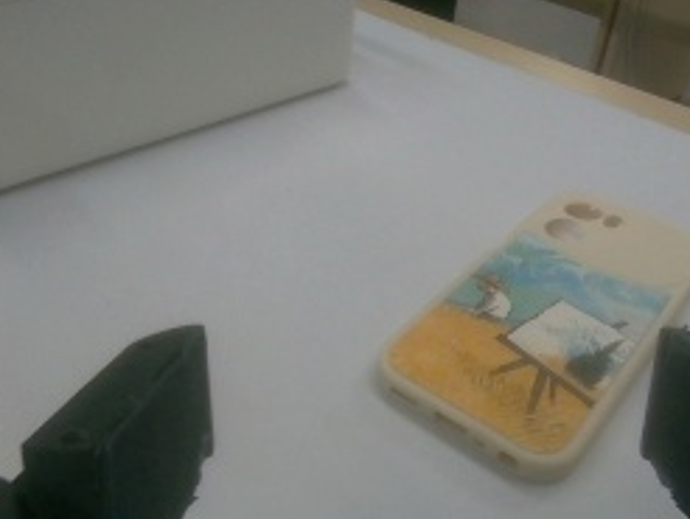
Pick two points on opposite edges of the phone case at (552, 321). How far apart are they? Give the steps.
Physical span ≈ 7.8 cm
Endpoints: (477, 266), (629, 377)
Apparent span = √((629 - 477)² + (377 - 266)²) = 188 px
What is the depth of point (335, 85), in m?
0.43
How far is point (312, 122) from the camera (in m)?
0.39
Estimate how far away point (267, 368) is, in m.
0.24
